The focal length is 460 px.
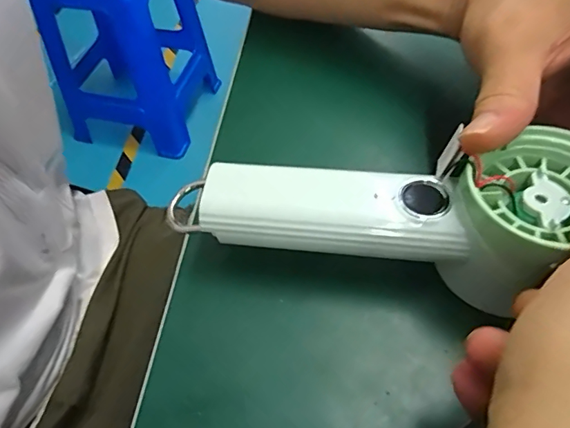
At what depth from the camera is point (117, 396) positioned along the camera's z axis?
0.339 metres

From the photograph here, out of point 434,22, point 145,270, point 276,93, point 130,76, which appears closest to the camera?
point 434,22

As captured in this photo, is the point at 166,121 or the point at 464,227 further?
the point at 166,121

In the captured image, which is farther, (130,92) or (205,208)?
(130,92)

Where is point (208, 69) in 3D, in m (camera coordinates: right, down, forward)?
(-0.251, -0.466, 1.496)

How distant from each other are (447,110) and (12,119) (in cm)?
26.5

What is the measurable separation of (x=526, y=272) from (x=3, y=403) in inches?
11.26

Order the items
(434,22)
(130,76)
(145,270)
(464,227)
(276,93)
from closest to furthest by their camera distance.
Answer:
(464,227), (434,22), (276,93), (145,270), (130,76)

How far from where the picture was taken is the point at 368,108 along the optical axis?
325mm

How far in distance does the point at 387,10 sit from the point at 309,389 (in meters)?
0.226

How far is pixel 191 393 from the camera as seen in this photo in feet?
0.661

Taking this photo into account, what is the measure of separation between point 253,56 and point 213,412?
0.255 meters

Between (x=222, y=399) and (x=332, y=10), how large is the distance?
0.256 m

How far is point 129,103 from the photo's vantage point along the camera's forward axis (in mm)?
1249

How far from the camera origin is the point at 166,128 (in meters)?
1.286

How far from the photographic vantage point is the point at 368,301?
8.81 inches

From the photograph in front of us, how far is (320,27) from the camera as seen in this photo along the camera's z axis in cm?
37.4

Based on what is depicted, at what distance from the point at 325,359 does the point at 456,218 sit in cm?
8.5

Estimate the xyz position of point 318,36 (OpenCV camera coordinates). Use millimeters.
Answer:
(25, -138, 369)

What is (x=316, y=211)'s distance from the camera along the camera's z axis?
0.679ft

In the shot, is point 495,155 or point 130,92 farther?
point 130,92

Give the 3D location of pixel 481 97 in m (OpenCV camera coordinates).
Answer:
(0.083, -0.049, 0.205)

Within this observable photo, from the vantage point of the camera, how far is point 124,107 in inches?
49.53
